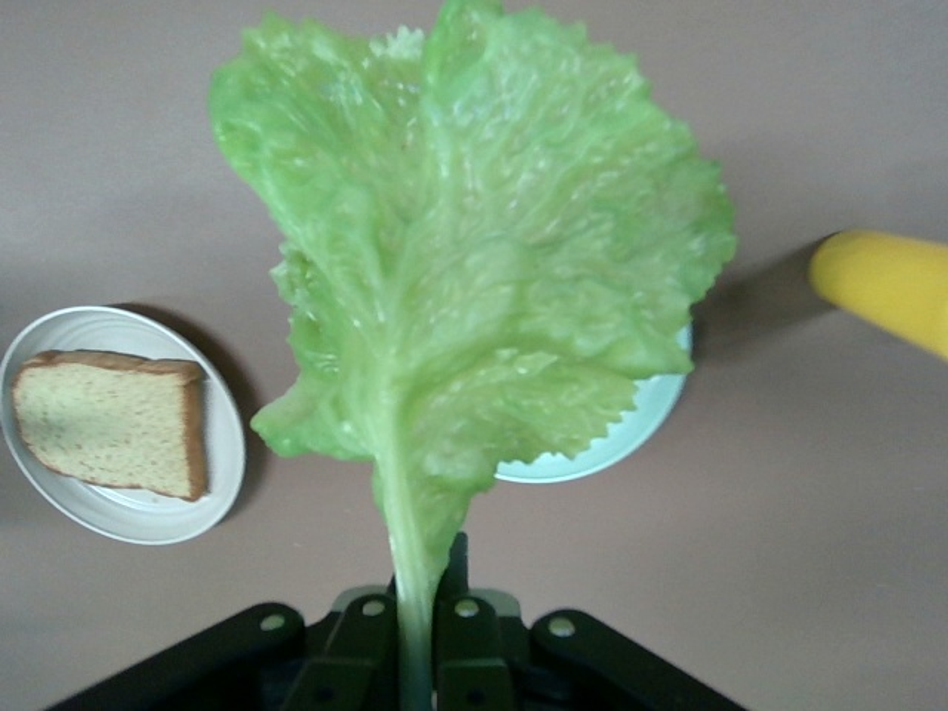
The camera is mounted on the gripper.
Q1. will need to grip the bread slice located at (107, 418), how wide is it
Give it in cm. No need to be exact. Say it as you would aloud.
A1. Fifteen centimetres.

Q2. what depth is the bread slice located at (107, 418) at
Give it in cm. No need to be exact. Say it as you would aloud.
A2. Forty-four centimetres.

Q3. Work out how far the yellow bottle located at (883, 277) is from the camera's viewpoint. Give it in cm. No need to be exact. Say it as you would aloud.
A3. Twenty-eight centimetres.

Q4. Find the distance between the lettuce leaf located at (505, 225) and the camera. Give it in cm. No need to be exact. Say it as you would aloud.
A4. Thirteen centimetres.

